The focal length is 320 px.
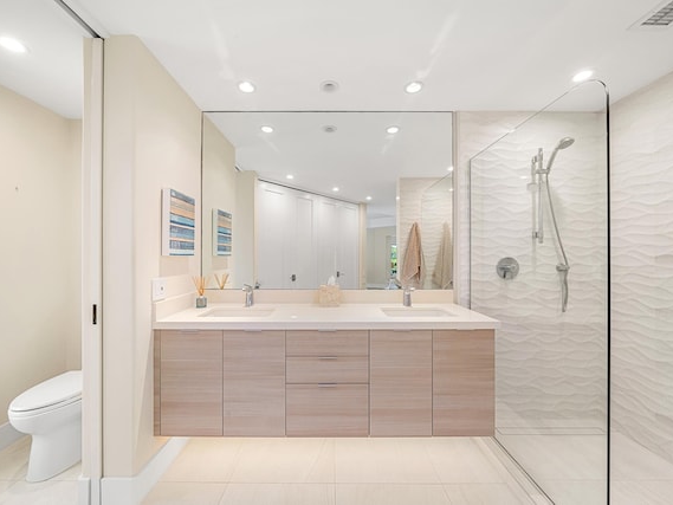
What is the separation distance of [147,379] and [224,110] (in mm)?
1762

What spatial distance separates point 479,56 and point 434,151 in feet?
2.34

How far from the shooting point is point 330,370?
5.48 feet

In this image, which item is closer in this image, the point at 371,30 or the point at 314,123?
the point at 371,30

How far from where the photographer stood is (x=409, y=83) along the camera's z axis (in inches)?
74.3

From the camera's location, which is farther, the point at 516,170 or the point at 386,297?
the point at 386,297

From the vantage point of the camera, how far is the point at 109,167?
1.52m

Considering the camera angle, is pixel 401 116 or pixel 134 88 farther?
pixel 401 116

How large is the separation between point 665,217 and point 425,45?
1.68 meters

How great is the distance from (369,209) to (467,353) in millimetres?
1152

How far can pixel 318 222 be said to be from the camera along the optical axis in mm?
2371

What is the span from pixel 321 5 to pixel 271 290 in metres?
1.68

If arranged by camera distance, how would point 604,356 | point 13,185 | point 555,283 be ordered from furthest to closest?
point 13,185
point 555,283
point 604,356

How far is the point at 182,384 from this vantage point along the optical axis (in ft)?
5.49

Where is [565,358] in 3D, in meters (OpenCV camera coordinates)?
(1.18, 0.55, 1.62)

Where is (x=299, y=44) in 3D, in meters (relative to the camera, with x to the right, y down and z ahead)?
(-0.18, -1.02, 1.55)

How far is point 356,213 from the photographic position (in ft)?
7.69

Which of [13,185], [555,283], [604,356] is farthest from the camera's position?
[13,185]

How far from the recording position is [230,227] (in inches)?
91.7

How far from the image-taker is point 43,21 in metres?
1.45

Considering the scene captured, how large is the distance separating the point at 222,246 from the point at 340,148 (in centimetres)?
112

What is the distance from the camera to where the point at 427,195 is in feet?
7.51

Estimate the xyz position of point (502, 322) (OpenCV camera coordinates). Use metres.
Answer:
(1.03, 0.43, 1.97)
